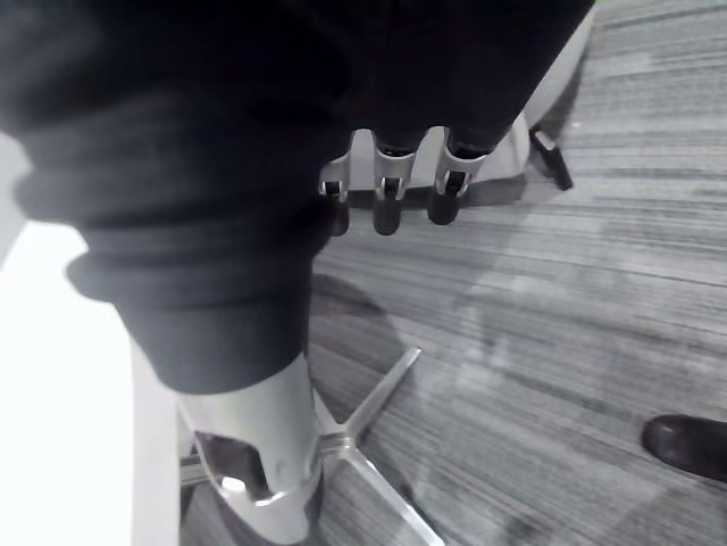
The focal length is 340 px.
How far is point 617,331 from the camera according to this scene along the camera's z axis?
0.500 m

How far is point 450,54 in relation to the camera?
0.053 m

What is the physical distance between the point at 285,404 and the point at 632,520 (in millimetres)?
594

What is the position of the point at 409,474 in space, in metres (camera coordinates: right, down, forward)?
(0.100, 0.338, 0.616)

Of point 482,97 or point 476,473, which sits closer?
point 482,97

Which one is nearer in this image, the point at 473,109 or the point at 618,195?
the point at 473,109

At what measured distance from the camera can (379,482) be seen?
621 millimetres

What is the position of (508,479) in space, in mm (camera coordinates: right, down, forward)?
(238, 298, 530)

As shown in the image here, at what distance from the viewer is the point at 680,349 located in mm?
455

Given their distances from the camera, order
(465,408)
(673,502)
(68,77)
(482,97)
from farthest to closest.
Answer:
(465,408) > (673,502) > (482,97) > (68,77)

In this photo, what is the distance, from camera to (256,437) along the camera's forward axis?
69mm

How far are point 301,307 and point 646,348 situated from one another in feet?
1.940

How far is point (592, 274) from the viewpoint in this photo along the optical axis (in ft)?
1.757

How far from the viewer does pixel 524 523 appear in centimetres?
50.4

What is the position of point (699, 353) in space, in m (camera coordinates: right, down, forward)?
(0.451, 0.088, 0.443)

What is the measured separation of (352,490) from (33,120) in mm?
755

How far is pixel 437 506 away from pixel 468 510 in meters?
0.052

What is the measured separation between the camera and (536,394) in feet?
1.761

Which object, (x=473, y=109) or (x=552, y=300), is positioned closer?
(x=473, y=109)

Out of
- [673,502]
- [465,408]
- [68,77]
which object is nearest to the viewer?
[68,77]

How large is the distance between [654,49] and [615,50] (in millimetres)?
59

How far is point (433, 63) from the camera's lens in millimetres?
54

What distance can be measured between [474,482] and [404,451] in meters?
0.127
